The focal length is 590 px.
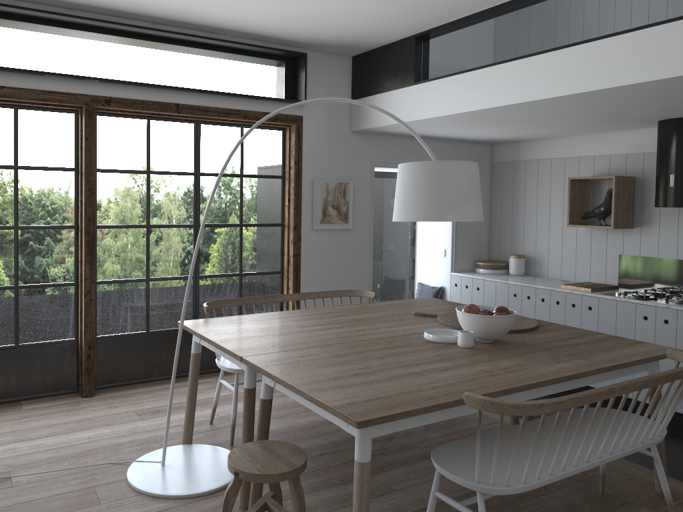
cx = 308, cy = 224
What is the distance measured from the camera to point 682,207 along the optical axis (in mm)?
4424

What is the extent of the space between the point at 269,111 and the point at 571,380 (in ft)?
10.9

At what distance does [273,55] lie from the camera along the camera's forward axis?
522 cm

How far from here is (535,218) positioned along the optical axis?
19.8ft

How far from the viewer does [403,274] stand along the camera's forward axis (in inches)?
264

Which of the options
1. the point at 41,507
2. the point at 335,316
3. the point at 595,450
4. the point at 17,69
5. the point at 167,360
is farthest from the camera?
the point at 167,360

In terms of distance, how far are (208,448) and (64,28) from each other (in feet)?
10.3

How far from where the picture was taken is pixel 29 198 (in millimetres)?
4286

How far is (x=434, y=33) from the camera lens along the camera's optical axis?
466cm

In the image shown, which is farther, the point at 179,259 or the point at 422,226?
the point at 422,226

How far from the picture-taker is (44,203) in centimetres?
434

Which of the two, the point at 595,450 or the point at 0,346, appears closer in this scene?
the point at 595,450

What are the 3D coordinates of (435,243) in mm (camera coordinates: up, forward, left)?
(-212, 6487, -1406)

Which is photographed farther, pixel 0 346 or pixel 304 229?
pixel 304 229

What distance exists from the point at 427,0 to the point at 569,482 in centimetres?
306

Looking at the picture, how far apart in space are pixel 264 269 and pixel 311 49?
6.61 feet

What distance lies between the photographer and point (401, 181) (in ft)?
9.55

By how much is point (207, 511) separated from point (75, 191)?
2.63m

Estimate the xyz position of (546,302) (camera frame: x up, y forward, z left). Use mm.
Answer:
(-695, 5256, -2134)

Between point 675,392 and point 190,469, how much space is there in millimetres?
2398

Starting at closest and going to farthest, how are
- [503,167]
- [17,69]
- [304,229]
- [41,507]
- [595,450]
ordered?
[595,450] < [41,507] < [17,69] < [304,229] < [503,167]

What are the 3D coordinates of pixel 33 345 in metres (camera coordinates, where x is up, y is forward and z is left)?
(-0.89, 4.34, 2.01)

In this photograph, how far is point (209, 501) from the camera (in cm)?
291
